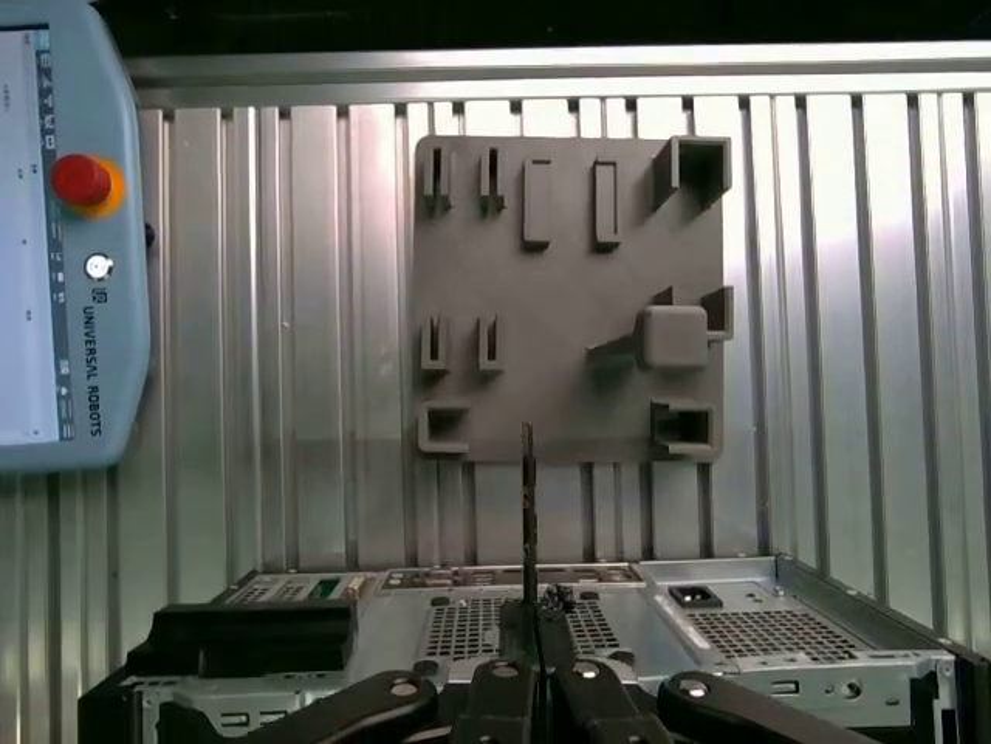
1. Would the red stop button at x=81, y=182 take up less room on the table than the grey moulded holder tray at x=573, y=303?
yes
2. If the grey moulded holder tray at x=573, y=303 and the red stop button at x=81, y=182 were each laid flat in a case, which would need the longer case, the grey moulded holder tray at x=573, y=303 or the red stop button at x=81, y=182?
the grey moulded holder tray
